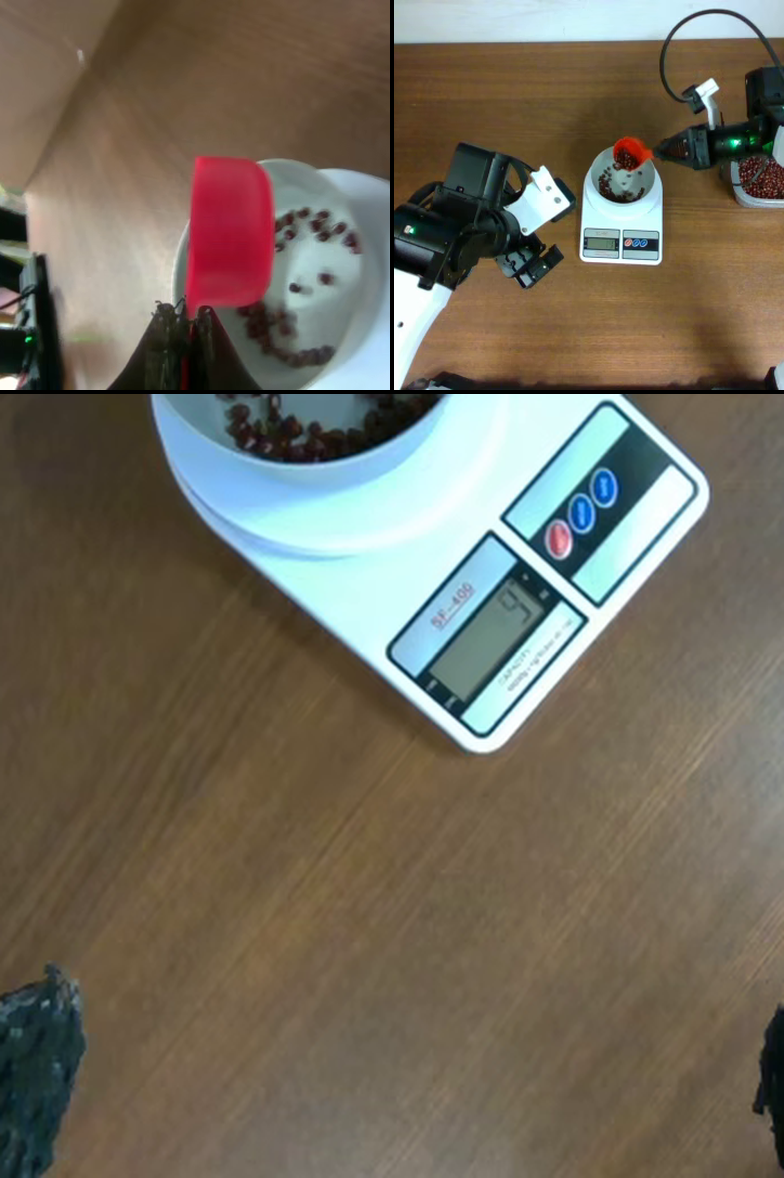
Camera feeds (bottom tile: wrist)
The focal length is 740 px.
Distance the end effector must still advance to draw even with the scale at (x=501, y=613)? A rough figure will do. Around 0.23 m to go.
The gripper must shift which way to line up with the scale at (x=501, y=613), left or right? Right for the scale at (x=501, y=613).
